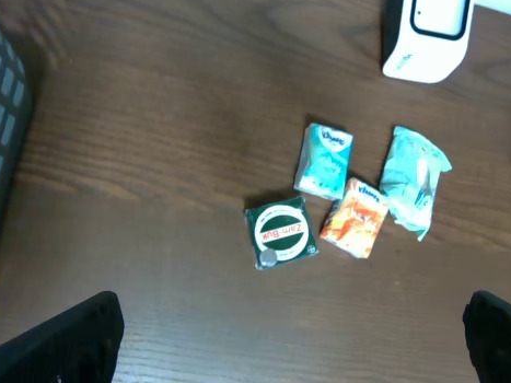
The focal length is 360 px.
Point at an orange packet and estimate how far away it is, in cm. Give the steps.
Position in the image: (359, 211)
Opposite edges: (342, 247), (373, 187)
Size in the image = √((373 - 342)² + (247 - 187)²) = 68 px
Physical size ≈ 7.4 cm
Distance = focal length × physical size / size in the image = 360 × 7.4 / 68 = 39.2 cm
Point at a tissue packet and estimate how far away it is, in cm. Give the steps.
Position in the image: (417, 162)
Opposite edges: (383, 173), (434, 192)
Size in the image = √((434 - 383)² + (192 - 173)²) = 54 px
Physical size ≈ 6.0 cm
Distance = focal length × physical size / size in the image = 360 × 6.0 / 54 = 40.0 cm
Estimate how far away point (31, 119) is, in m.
0.35
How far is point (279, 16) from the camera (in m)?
0.44
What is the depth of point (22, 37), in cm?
36.6
